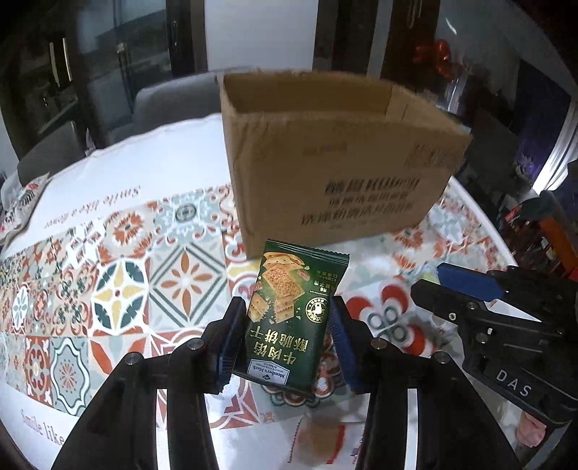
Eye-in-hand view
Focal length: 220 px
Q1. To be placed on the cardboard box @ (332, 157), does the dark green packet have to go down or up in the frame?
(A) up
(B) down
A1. (A) up

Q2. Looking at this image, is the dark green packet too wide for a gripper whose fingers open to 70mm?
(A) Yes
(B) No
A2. (B) No

